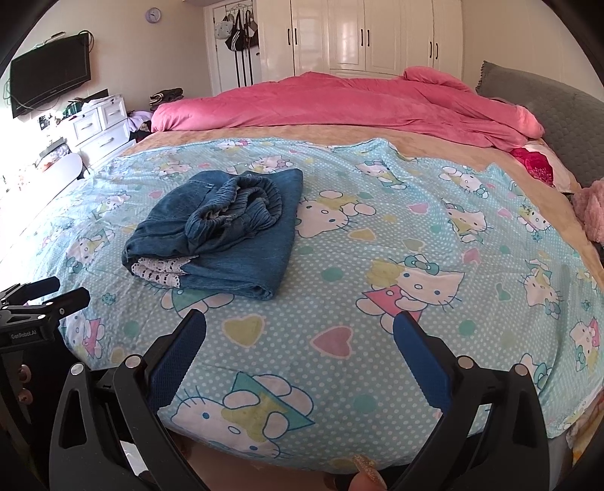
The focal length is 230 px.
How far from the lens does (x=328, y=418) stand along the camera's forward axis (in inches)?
5.28

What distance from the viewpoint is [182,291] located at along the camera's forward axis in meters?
0.22

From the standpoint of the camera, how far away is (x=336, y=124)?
68.4 centimetres

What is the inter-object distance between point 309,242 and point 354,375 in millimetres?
156

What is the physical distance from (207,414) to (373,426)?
5.06 inches

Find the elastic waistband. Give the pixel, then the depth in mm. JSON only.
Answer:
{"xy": [242, 204], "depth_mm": 256}

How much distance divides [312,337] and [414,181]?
32.3 centimetres

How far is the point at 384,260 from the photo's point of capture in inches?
9.28

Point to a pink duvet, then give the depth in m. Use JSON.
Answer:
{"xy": [340, 102], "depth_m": 0.671}

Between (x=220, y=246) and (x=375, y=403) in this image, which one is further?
(x=220, y=246)

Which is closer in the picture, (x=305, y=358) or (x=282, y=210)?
(x=305, y=358)

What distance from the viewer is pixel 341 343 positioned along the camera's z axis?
0.558ft

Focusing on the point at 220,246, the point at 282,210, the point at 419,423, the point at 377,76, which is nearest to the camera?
the point at 419,423

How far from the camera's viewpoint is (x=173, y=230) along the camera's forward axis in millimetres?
220

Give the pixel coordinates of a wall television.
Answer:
(49, 85)

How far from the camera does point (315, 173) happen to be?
397mm

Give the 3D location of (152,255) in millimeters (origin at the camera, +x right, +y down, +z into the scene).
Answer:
(-159, 8, 214)

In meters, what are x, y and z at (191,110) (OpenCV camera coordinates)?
(-0.423, -0.543, 0.719)

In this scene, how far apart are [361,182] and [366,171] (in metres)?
0.05

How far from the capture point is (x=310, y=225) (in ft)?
0.95
